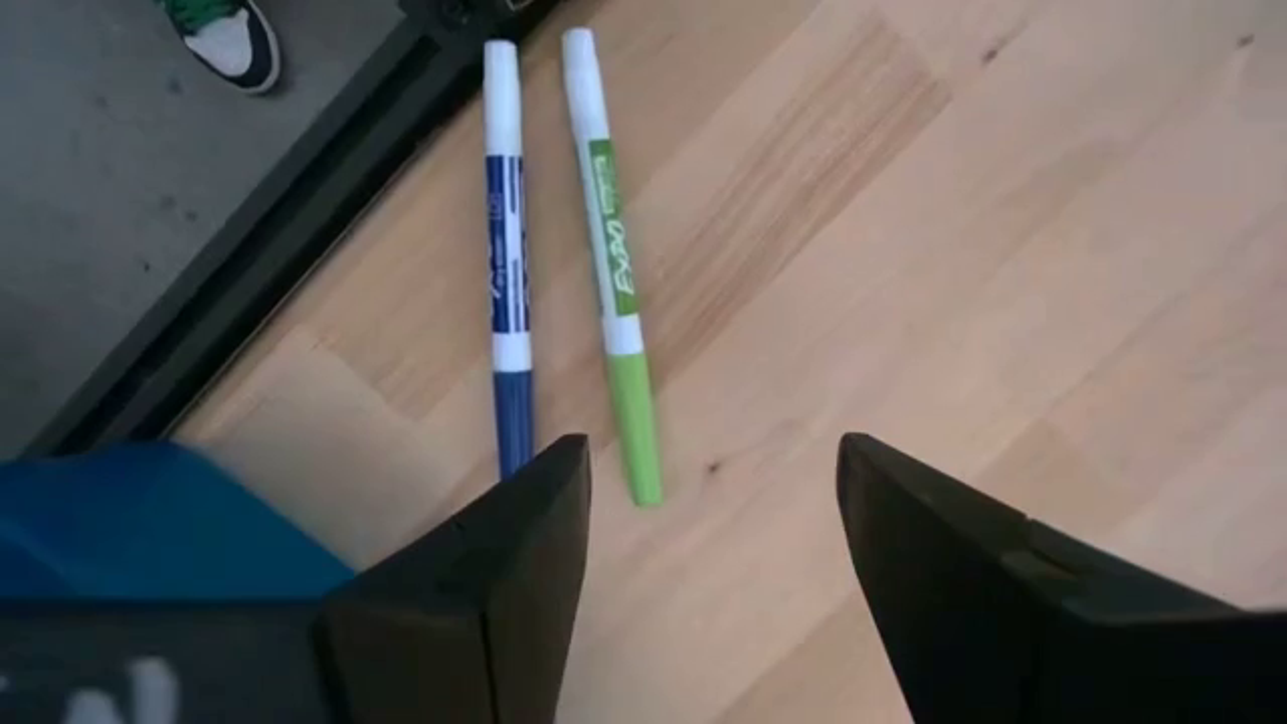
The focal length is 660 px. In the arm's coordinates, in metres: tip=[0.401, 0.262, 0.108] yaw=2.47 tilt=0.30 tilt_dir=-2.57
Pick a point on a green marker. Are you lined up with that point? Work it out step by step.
Green marker: pixel (624, 332)
Spot straight below the gripper: (652, 405)
Offset right in the image ~ -0.009 m
Offset up in the image ~ 0.022 m
Image right, in the arm's axes = (cos(yaw), sin(yaw)) = (cos(2.47), sin(2.47)) = (-0.783, 0.622)
Image up, in the arm's axes = (-sin(yaw), cos(yaw)) = (-0.622, -0.783)
Move = offset right * image right + offset up * image up = -0.009 * (-0.783, 0.622) + 0.022 * (-0.622, -0.783) = (-0.007, -0.023) m
Target = tip + move = (0.401, 0.262) + (-0.007, -0.023) = (0.394, 0.239) m
Length of the move = sqrt((-0.007)**2 + (-0.023)**2) = 0.024 m
Lined up (within 0.02 m)? 0.024 >= 0.02, so no
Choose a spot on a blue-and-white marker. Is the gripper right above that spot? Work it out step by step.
Blue-and-white marker: pixel (503, 101)
Spot straight below the gripper: (652, 405)
Offset right in the image ~ -0.042 m
Offset up in the image ~ 0.085 m
Image right, in the arm's axes = (cos(yaw), sin(yaw)) = (cos(2.47), sin(2.47)) = (-0.783, 0.622)
Image up, in the arm's axes = (-sin(yaw), cos(yaw)) = (-0.622, -0.783)
Move = offset right * image right + offset up * image up = -0.042 * (-0.783, 0.622) + 0.085 * (-0.622, -0.783) = (-0.020, -0.093) m
Target = tip + move = (0.401, 0.262) + (-0.020, -0.093) = (0.381, 0.169) m
Length of the move = sqrt((-0.020)**2 + (-0.093)**2) = 0.095 m
Lined up (within 0.02 m)? 0.095 >= 0.02, so no
